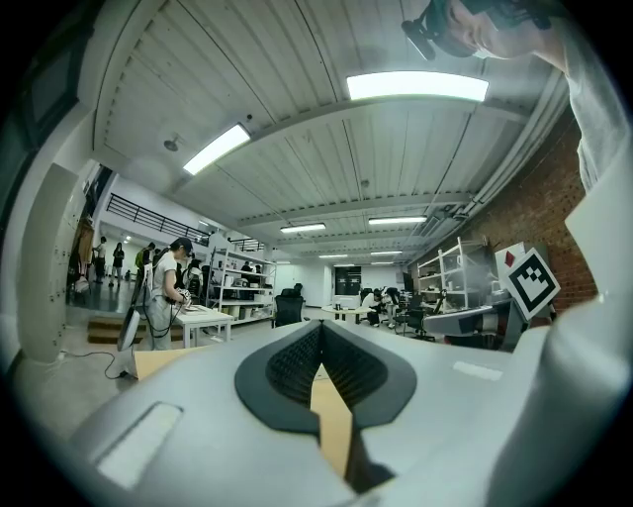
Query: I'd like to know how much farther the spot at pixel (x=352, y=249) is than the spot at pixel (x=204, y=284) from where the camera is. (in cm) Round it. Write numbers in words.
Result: Two hundred twenty-three centimetres.
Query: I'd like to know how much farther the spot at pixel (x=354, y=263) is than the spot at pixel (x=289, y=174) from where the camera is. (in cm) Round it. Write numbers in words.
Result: Three hundred centimetres.
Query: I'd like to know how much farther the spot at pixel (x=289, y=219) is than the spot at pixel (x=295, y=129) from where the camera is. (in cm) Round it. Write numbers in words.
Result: Two hundred three centimetres.
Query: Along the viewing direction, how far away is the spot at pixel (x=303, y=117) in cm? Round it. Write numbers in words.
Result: One hundred twenty-one centimetres.
